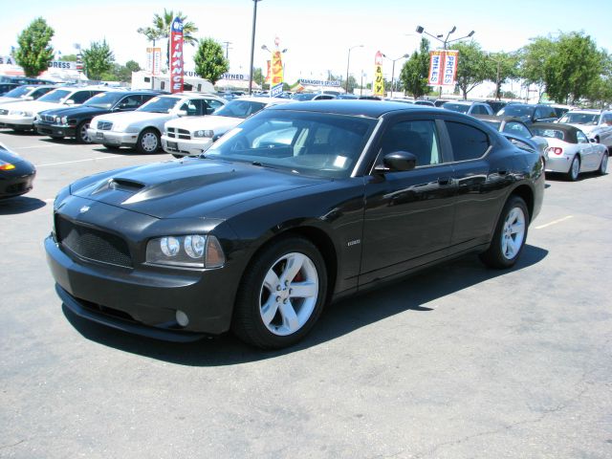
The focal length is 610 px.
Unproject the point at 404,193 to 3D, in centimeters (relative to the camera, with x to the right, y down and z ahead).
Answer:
(77, -28, 477)

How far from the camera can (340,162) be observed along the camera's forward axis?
4613 millimetres

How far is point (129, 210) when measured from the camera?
3803mm

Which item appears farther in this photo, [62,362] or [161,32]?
[161,32]

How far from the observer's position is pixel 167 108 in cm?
1712

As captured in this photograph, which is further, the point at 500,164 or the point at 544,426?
the point at 500,164

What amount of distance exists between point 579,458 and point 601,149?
587 inches

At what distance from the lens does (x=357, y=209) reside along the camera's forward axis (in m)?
4.36

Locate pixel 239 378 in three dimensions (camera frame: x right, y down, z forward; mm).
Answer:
(-399, 893, 3688)

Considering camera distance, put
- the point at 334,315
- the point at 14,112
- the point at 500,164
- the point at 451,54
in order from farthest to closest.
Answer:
the point at 451,54
the point at 14,112
the point at 500,164
the point at 334,315

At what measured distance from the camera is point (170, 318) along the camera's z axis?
363 centimetres

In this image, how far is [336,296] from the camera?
442 cm

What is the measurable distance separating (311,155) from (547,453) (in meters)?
2.67

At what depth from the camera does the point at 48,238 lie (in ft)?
14.6

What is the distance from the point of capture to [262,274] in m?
3.80

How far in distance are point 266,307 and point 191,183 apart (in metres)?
1.00

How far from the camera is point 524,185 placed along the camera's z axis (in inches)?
255

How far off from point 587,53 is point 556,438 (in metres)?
55.8

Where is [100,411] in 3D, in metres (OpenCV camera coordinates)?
(-1.08, 0.96, 3.23)

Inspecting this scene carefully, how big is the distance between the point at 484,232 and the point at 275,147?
2.27 meters

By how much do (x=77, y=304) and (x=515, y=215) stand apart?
4.48 m

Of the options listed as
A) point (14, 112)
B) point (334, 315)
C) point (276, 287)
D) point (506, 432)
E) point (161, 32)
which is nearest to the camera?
point (506, 432)
